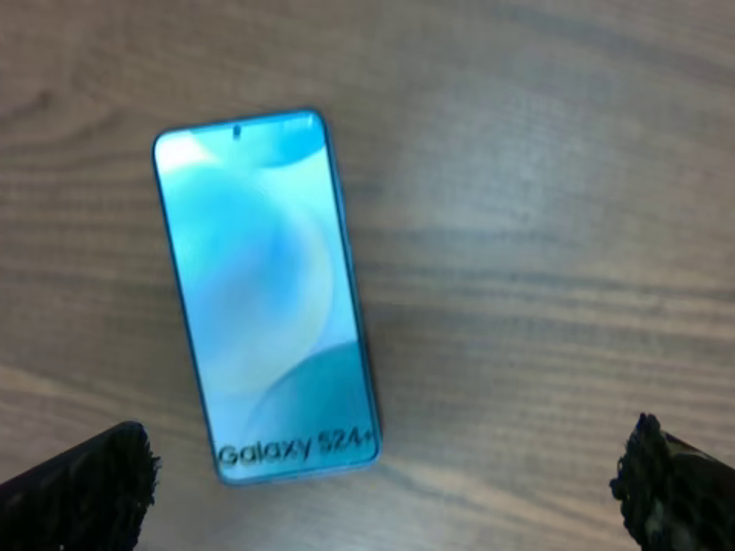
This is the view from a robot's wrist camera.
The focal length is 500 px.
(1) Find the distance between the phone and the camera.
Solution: 20.7cm.
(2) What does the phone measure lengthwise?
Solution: 15.8cm or so.
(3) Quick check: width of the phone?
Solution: Something like 7.4cm.
